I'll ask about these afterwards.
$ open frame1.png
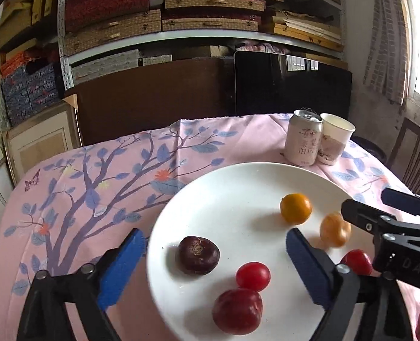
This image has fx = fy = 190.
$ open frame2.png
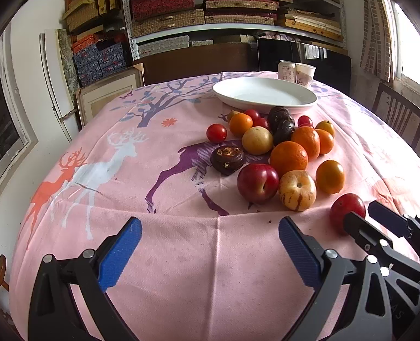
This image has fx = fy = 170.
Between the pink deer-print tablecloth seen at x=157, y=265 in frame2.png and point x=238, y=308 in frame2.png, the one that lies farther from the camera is the pink deer-print tablecloth seen at x=157, y=265 in frame2.png.
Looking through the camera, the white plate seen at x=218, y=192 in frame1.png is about 23.9 cm away.
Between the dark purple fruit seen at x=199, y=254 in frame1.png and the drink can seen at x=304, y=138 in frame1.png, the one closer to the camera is the dark purple fruit.
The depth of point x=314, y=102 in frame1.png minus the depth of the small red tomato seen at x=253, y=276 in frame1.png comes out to 89.4 cm.
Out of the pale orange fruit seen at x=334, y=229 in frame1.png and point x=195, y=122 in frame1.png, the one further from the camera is point x=195, y=122 in frame1.png.
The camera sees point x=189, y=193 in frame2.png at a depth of 18.7 cm.
